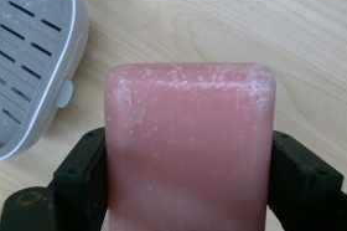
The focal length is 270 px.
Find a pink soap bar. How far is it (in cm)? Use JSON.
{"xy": [191, 168], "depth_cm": 8.0}
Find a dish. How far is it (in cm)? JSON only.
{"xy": [5, 69], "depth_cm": 18.3}
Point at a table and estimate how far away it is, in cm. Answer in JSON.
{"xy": [335, 56], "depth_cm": 19.6}
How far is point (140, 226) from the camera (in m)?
0.085
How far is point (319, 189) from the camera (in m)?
0.069
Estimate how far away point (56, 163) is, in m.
0.223
